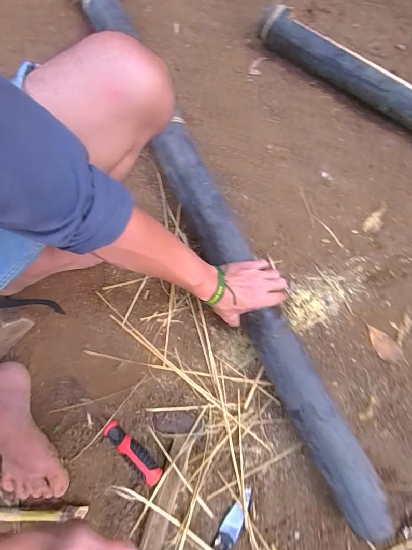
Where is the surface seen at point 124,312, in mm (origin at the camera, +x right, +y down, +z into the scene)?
(-158, 68, 639)

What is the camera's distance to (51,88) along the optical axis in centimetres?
30.8

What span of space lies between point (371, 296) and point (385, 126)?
1.227 ft

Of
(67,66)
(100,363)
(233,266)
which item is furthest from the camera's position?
(100,363)

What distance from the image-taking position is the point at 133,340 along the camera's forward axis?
2.077ft

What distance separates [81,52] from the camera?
0.299 m

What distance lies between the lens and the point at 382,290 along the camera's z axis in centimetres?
62.6

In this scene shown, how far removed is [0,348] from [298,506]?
0.580 metres

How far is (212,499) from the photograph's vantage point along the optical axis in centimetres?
57.4

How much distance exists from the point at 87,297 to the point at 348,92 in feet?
2.310

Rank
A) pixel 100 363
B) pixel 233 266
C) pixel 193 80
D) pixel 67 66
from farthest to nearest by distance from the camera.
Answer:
pixel 193 80, pixel 100 363, pixel 233 266, pixel 67 66

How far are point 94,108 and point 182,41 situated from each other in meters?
0.577

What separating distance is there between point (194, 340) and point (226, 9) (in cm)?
76.5

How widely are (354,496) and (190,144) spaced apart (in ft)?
2.149

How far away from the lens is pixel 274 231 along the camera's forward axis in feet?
2.123

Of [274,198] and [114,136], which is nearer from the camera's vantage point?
[114,136]

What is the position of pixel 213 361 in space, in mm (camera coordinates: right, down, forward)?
(16, 158, 619)

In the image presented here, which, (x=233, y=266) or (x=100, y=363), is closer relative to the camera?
(x=233, y=266)

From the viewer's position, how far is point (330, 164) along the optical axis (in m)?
0.651

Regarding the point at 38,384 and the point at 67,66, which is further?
the point at 38,384

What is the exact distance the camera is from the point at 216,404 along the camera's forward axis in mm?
601

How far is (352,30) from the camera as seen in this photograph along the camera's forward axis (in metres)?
0.685

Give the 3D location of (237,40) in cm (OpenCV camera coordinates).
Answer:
(7.6, -56.2, 69.1)
